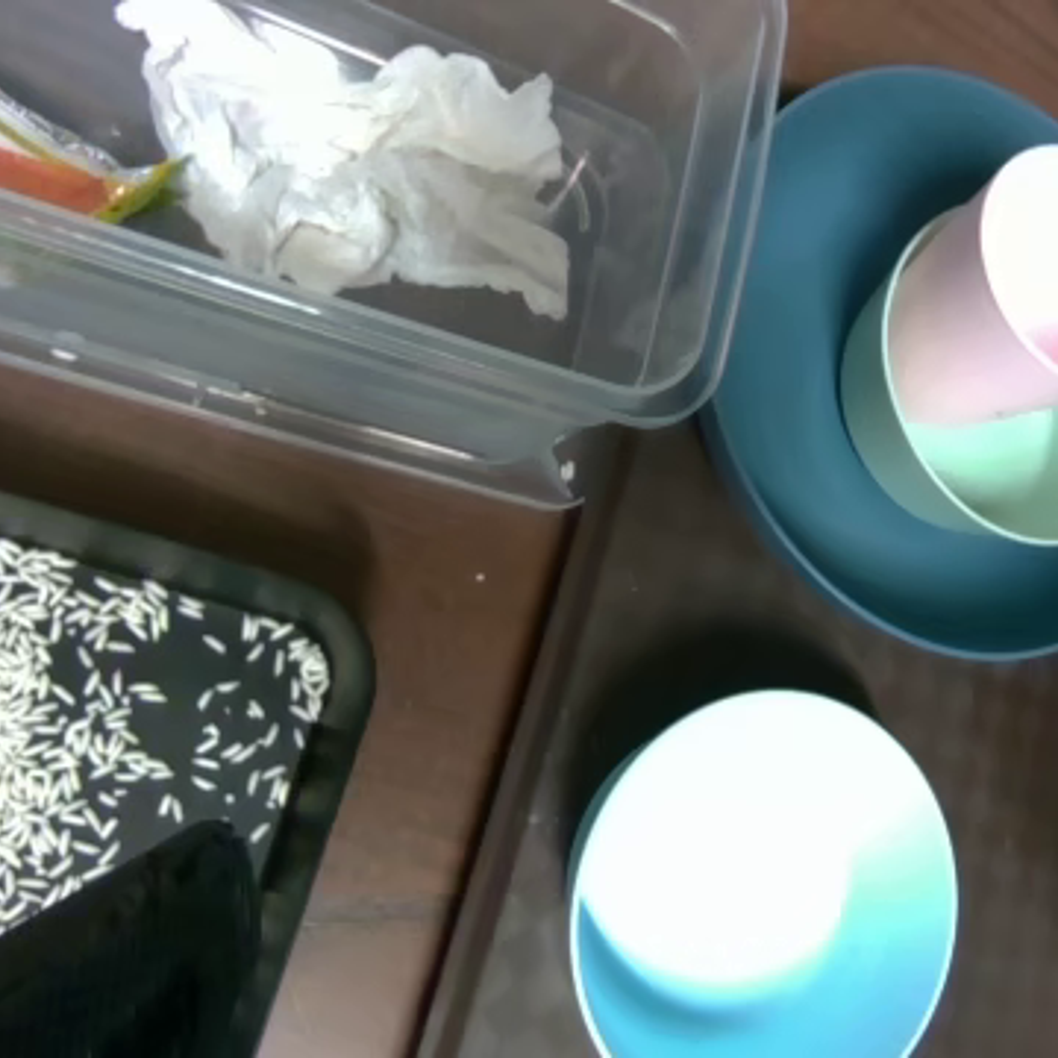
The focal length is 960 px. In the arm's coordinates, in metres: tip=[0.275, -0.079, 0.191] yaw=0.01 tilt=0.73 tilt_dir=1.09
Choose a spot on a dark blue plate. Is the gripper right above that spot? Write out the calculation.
Dark blue plate: at (891, 145)
Spot straight below the gripper: (384, 749)
Error right in the image ≈ 0.159 m
Error up in the image ≈ 0.212 m
Image right, in the arm's axes = (cos(yaw), sin(yaw)) = (cos(0.01), sin(0.01)) = (1.000, 0.010)
Image up, in the arm's axes = (-sin(yaw), cos(yaw)) = (-0.010, 1.000)
Move = error right × image right + error up × image up = 0.159 × (1.000, 0.010) + 0.212 × (-0.010, 1.000) = (0.157, 0.214) m
Target = tip + move = (0.275, -0.079) + (0.157, 0.214) = (0.432, 0.135) m
Distance to move = √(0.157² + 0.214²) = 0.265 m
Lined up (within 0.02 m)? 0.265 ≥ 0.02, so no
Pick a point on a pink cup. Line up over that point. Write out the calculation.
Pink cup: at (1041, 304)
Spot straight below the gripper: (384, 749)
Error right in the image ≈ 0.189 m
Error up in the image ≈ 0.143 m
Image right, in the arm's axes = (cos(yaw), sin(yaw)) = (cos(0.01), sin(0.01)) = (1.000, 0.010)
Image up, in the arm's axes = (-sin(yaw), cos(yaw)) = (-0.010, 1.000)
Move = error right × image right + error up × image up = 0.189 × (1.000, 0.010) + 0.143 × (-0.010, 1.000) = (0.188, 0.145) m
Target = tip + move = (0.275, -0.079) + (0.188, 0.145) = (0.463, 0.066) m
Distance to move = √(0.188² + 0.145²) = 0.237 m
Lined up to begin with (within 0.02 m)? 0.237 ≥ 0.02, so no
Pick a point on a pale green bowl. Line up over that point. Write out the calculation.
Pale green bowl: at (1035, 480)
Spot straight below the gripper: (384, 749)
Error right in the image ≈ 0.220 m
Error up in the image ≈ 0.096 m
Image right, in the arm's axes = (cos(yaw), sin(yaw)) = (cos(0.01), sin(0.01)) = (1.000, 0.010)
Image up, in the arm's axes = (-sin(yaw), cos(yaw)) = (-0.010, 1.000)
Move = error right × image right + error up × image up = 0.220 × (1.000, 0.010) + 0.096 × (-0.010, 1.000) = (0.219, 0.098) m
Target = tip + move = (0.275, -0.079) + (0.219, 0.098) = (0.494, 0.019) m
Distance to move = √(0.219² + 0.098²) = 0.240 m
Lined up to begin with (within 0.02 m)? 0.240 ≥ 0.02, so no
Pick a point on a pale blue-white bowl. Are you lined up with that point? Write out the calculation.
Pale blue-white bowl: at (765, 883)
Spot straight below the gripper: (384, 749)
Error right in the image ≈ 0.122 m
Error up in the image ≈ -0.042 m
Image right, in the arm's axes = (cos(yaw), sin(yaw)) = (cos(0.01), sin(0.01)) = (1.000, 0.010)
Image up, in the arm's axes = (-sin(yaw), cos(yaw)) = (-0.010, 1.000)
Move = error right × image right + error up × image up = 0.122 × (1.000, 0.010) + (-0.042) × (-0.010, 1.000) = (0.122, -0.041) m
Target = tip + move = (0.275, -0.079) + (0.122, -0.041) = (0.397, -0.120) m
Distance to move = √(0.122² + (-0.041)²) = 0.129 m
Lined up (within 0.02 m)? 0.129 ≥ 0.02, so no
